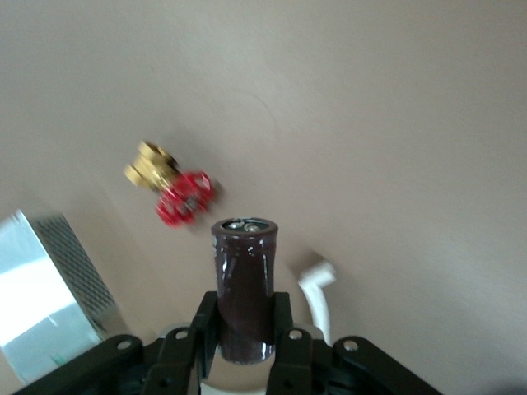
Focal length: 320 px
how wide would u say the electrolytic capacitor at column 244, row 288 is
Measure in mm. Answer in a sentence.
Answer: The breadth of the electrolytic capacitor at column 244, row 288 is about 25 mm.
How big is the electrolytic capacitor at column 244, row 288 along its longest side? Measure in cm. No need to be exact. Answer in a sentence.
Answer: The physical length of the electrolytic capacitor at column 244, row 288 comes to roughly 7 cm.
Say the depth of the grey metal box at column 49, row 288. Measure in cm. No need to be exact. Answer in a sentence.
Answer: The range from the camera to the grey metal box at column 49, row 288 is 28 cm.
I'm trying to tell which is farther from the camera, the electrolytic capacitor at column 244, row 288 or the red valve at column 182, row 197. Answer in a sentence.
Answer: Between the electrolytic capacitor at column 244, row 288 and the red valve at column 182, row 197, the more distant from the lens is the red valve.
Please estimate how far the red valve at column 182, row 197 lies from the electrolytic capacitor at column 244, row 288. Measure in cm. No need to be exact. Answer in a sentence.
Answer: As the crow flies, the red valve at column 182, row 197 to the electrolytic capacitor at column 244, row 288 is 13 cm.
